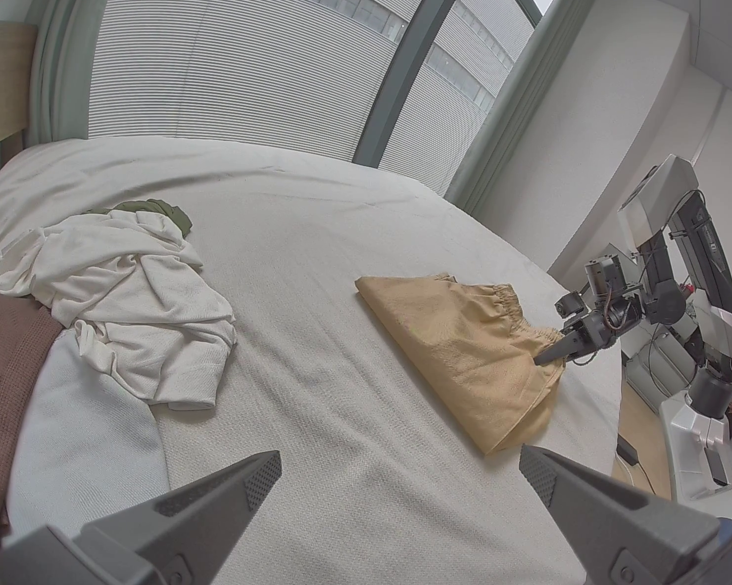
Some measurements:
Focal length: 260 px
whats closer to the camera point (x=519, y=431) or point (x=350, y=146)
point (x=519, y=431)
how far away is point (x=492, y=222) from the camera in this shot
~1929mm
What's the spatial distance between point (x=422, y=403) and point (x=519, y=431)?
~118mm
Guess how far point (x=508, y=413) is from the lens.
~203mm
